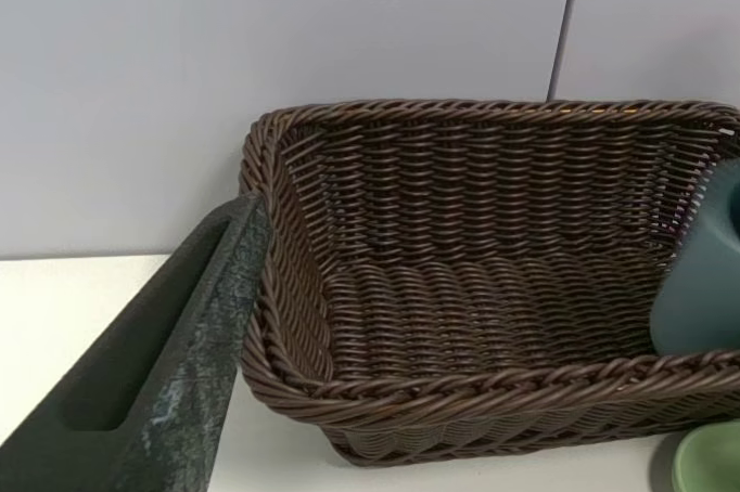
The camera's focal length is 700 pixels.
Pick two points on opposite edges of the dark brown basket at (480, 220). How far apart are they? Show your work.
True size ~ 18.7 cm
Edge pixels: (515, 102), (546, 446)
Apparent size = sqrt((546 - 515)**2 + (446 - 102)**2) = 345 px
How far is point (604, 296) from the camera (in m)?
0.428
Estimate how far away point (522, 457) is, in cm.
34.7
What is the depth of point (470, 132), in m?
0.394
